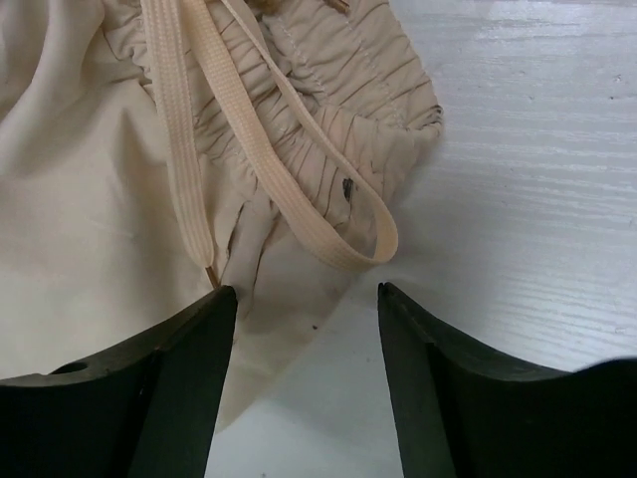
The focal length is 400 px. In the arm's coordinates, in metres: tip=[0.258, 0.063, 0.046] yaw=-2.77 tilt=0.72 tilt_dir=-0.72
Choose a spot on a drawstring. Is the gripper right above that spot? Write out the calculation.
Drawstring: at (315, 233)
Going straight down, the gripper lands at: (313, 287)
Error right in the image: about 0.006 m
Error up in the image: about 0.023 m
Image right, in the arm's axes = (cos(yaw), sin(yaw)) = (cos(-2.77), sin(-2.77)) = (-0.932, -0.363)
Image up, in the arm's axes = (-sin(yaw), cos(yaw)) = (0.363, -0.932)
Move = error right * image right + error up * image up = 0.006 * (-0.932, -0.363) + 0.023 * (0.363, -0.932) = (0.003, -0.024) m
New position = tip + move = (0.258, 0.063) + (0.003, -0.024) = (0.261, 0.039) m
Length of the move = sqrt(0.003^2 + (-0.024)^2) = 0.024 m
Lined up (within 0.02 m)? 0.024 >= 0.02, so no
